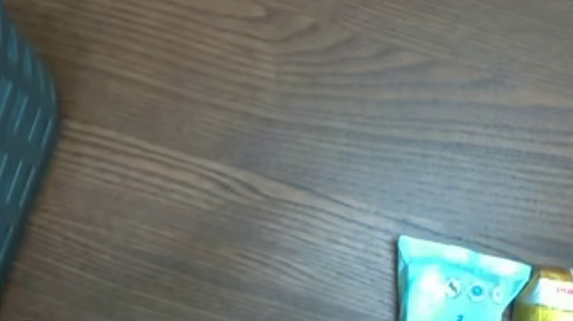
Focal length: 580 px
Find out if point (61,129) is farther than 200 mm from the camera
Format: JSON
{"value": true}
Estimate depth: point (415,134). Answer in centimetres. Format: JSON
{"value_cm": 41.5}
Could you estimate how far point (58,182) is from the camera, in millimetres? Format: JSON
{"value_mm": 411}
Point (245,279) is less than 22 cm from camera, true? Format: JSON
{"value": false}
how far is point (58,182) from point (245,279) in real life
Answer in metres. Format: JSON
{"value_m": 0.143}
